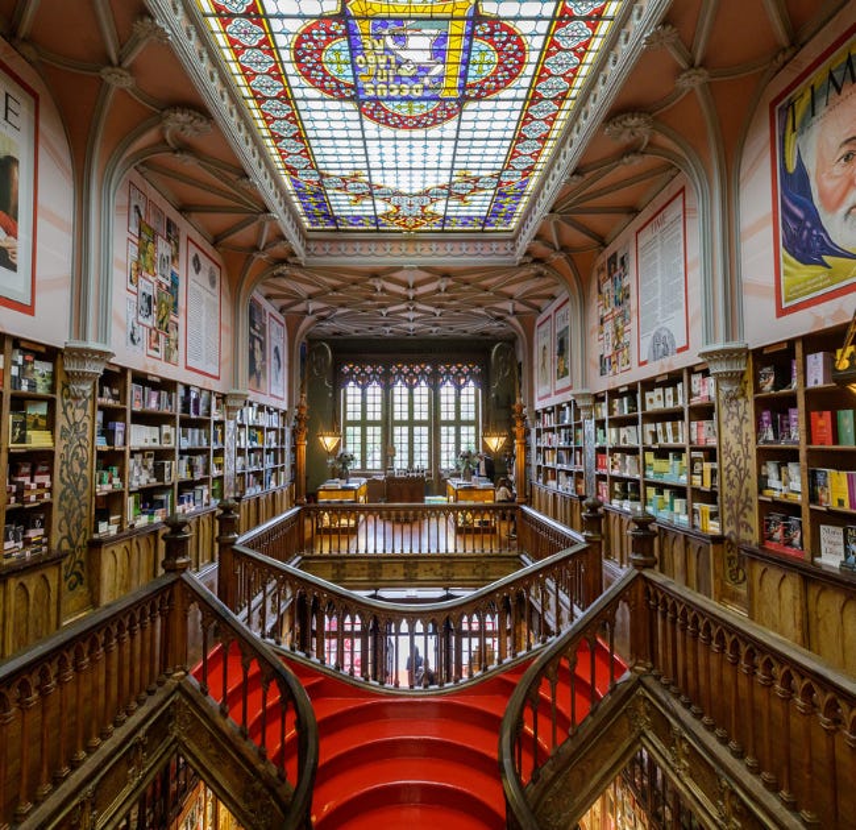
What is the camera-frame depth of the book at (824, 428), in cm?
366.2
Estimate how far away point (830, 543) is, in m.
3.613
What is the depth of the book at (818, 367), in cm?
368.6
